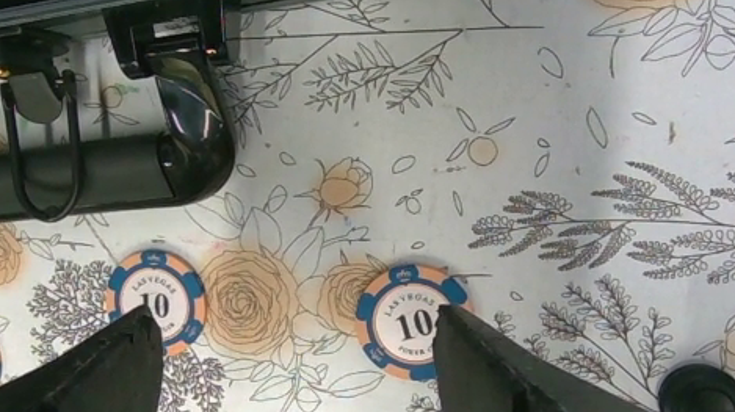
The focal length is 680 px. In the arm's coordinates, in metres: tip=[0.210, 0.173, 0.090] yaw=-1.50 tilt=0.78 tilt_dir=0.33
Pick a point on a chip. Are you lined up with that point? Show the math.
Chip: pixel (412, 289)
Spot straight below the gripper: (363, 259)
Offset right in the picture ≈ 0.017 m
Offset up in the picture ≈ -0.009 m
Picture right, in the arm's axes = (cos(yaw), sin(yaw)) = (cos(-1.50), sin(-1.50)) = (0.071, -0.997)
Picture up, in the arm's axes = (-sin(yaw), cos(yaw)) = (0.997, 0.071)
Move = offset right × picture right + offset up × picture up = 0.017 × (0.071, -0.997) + (-0.009) × (0.997, 0.071) = (-0.008, -0.018) m
Target = tip + move = (0.210, 0.173) + (-0.008, -0.018) = (0.202, 0.155) m
Length of the move = √((-0.008)² + (-0.018)²) = 0.01970 m
Lined up (within 0.02 m)? 0.01970 < 0.02, so yes
